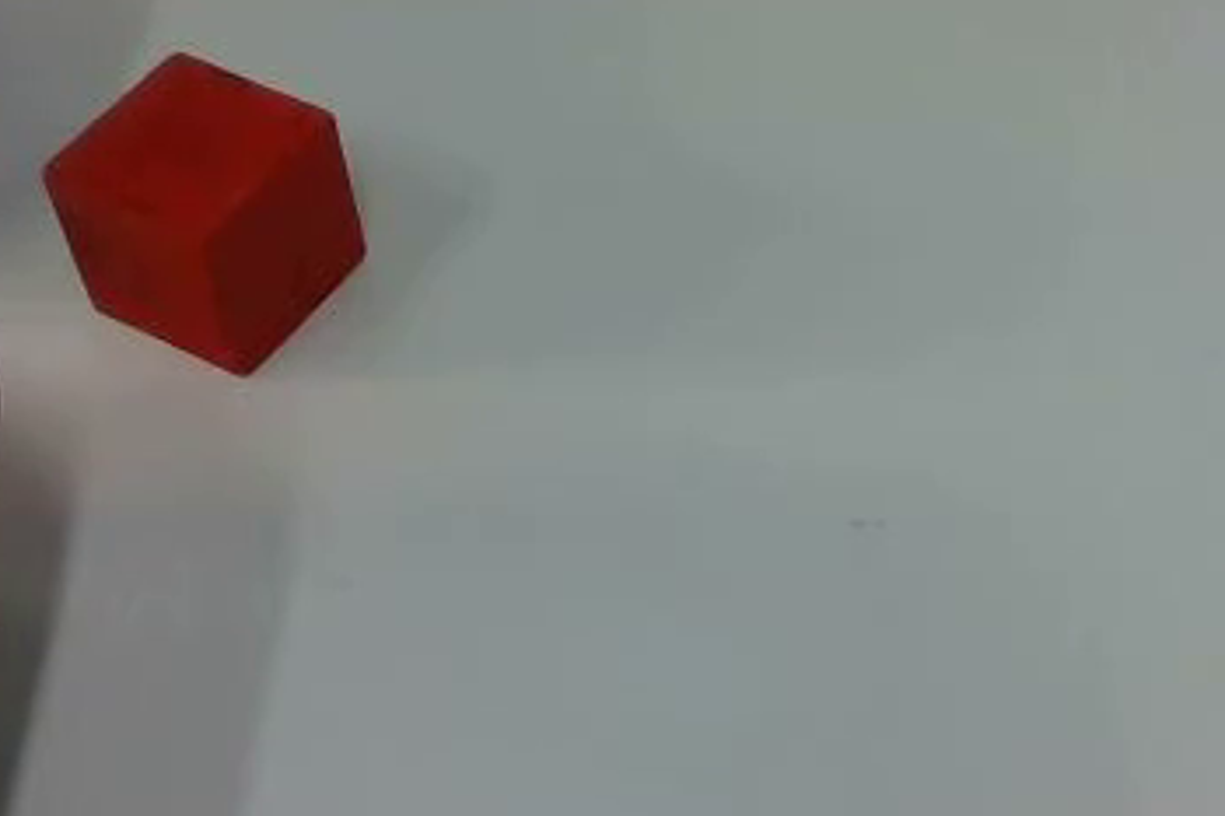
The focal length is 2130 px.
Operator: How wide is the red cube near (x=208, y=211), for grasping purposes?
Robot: 7.5 cm
